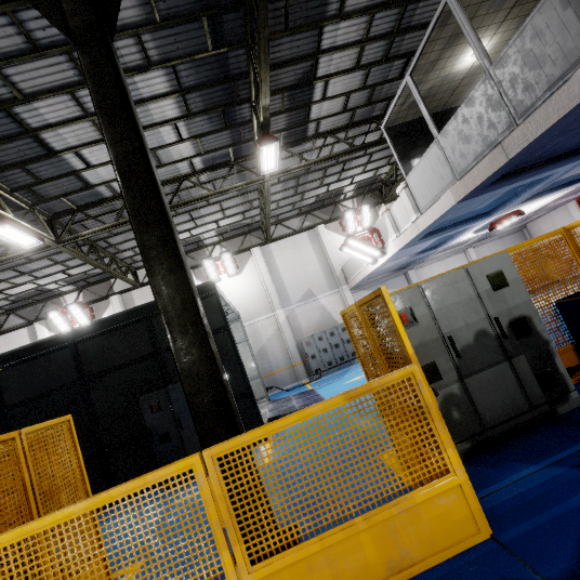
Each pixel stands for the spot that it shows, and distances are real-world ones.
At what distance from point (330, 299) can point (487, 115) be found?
1386cm

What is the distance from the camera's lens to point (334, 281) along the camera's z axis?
19987 mm

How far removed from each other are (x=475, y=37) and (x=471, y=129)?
1.59 metres

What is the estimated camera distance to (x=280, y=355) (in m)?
19.1

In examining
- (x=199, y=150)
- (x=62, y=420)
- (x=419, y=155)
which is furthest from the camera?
(x=419, y=155)

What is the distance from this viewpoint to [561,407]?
4.40m

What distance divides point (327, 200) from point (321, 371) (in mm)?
9804

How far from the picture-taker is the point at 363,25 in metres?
9.05

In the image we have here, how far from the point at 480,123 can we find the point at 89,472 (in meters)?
11.9

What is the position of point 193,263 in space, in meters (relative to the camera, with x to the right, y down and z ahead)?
(-5.50, -1.51, 19.79)

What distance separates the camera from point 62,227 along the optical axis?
12775 millimetres

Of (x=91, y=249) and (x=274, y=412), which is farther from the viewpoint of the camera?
(x=91, y=249)

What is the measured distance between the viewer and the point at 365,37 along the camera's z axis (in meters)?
9.37

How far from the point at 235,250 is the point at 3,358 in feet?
40.8

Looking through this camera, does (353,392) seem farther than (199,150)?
No

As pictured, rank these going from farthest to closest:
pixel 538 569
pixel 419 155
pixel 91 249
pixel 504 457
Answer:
pixel 419 155
pixel 91 249
pixel 504 457
pixel 538 569

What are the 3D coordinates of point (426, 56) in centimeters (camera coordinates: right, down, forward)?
(319, -543, 794)

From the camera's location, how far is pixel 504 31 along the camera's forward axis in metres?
8.08

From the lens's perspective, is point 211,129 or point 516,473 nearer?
point 516,473

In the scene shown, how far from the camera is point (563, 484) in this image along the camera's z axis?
10.3 feet

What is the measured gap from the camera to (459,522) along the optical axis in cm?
289

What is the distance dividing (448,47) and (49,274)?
17.9 meters

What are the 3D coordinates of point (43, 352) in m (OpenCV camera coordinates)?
(-6.42, 1.62, 9.17)
